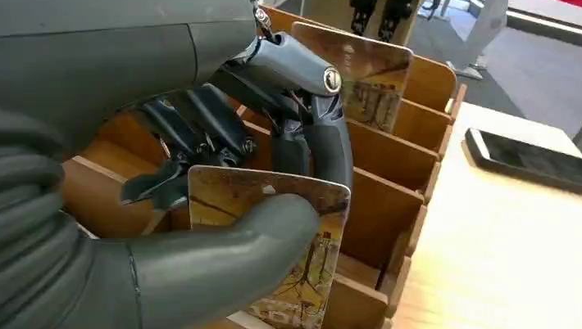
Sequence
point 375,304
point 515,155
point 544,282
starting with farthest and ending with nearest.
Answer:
1. point 515,155
2. point 544,282
3. point 375,304

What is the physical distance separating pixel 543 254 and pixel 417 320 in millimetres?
154

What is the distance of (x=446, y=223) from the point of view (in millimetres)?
293

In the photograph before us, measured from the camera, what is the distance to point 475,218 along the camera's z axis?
307 mm

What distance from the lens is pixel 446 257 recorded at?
0.259 meters

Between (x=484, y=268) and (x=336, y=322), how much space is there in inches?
6.38

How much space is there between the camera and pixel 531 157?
0.391m

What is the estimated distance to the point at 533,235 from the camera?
30.4 centimetres

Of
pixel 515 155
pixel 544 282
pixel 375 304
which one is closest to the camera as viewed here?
pixel 375 304

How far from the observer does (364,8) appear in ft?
7.436

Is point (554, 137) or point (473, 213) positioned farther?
point (554, 137)

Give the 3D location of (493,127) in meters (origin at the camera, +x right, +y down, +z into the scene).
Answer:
(0.272, -0.050, 0.464)

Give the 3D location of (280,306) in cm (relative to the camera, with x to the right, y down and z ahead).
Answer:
(-0.4, 6.1, 15.2)

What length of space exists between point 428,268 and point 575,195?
0.812 feet

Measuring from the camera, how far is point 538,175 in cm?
36.7

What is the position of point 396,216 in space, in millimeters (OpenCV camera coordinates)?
(59, 29, 197)

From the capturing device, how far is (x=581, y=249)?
30.1 centimetres

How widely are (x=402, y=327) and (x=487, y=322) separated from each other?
0.061 meters

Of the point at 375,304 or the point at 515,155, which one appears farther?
the point at 515,155

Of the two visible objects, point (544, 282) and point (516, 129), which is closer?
point (544, 282)

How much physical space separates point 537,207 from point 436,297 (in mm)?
190

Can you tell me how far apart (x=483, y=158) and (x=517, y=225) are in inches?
3.45

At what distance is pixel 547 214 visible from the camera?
0.334 meters
